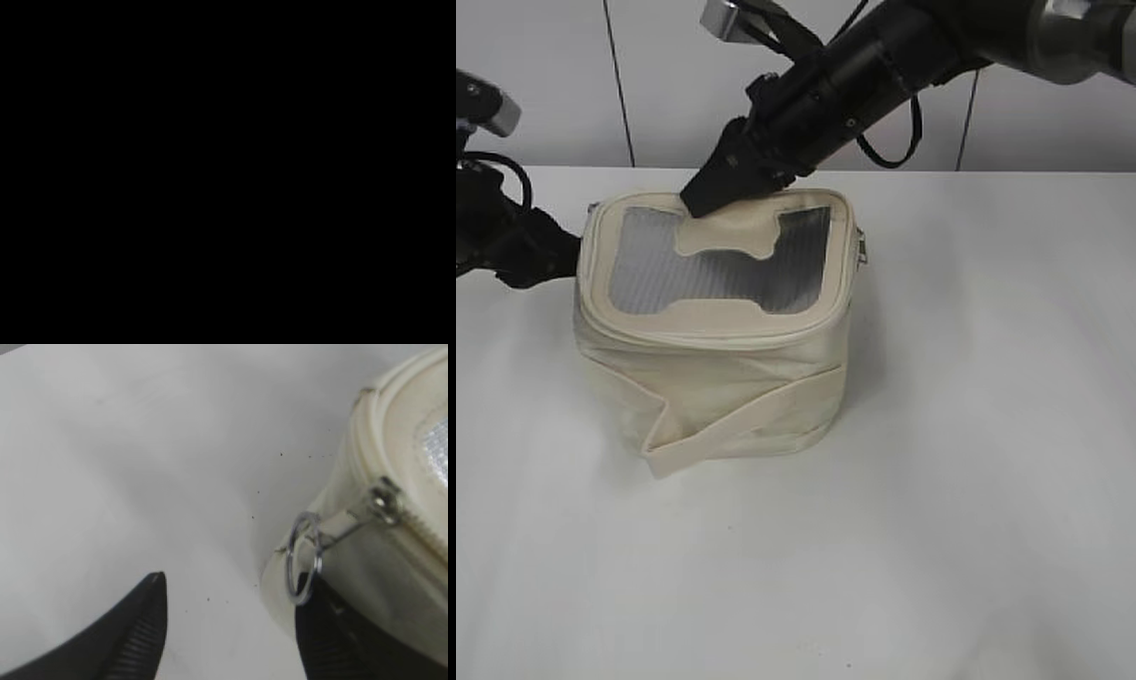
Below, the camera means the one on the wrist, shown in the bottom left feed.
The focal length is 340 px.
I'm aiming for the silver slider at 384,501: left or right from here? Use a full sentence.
Compared with the jaws, the silver slider at 384,501 is off to the right.
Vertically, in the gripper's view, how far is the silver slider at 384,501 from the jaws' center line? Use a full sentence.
The vertical component of the silver slider at 384,501's offset from the gripper axis, in the wrist image, is 4.4 cm up.
